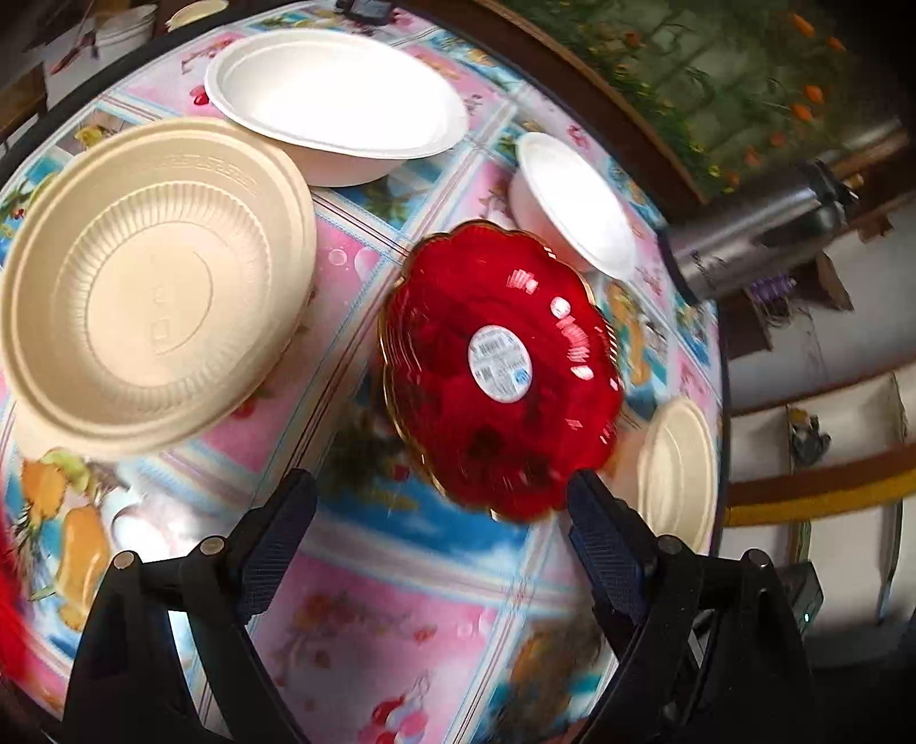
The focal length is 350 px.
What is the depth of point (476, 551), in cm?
17.0
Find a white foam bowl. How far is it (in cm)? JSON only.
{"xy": [561, 200], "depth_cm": 26.3}
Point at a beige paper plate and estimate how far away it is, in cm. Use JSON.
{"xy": [157, 274], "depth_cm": 12.3}
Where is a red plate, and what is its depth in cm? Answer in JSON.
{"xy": [504, 388], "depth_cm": 20.1}
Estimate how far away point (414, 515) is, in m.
0.160
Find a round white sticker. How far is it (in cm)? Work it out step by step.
Pixel: (497, 355)
Endpoints: (482, 327), (518, 399)
Size in pixels = √((518 - 482)² + (399 - 327)²) = 80 px
True size ≈ 4.7 cm
Distance from the camera = focal length × true size / size in pixels = 350 × 4.7 / 80 = 20.6 cm
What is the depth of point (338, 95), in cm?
17.4
